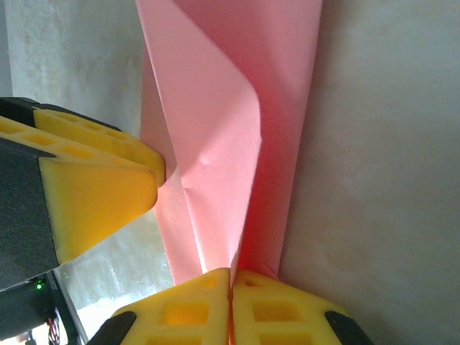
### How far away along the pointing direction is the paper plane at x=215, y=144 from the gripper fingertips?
Around 0.019 meters forward.

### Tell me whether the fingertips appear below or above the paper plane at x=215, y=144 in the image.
The fingertips appear below the paper plane at x=215, y=144 in the image.

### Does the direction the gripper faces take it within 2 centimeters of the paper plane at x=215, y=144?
no

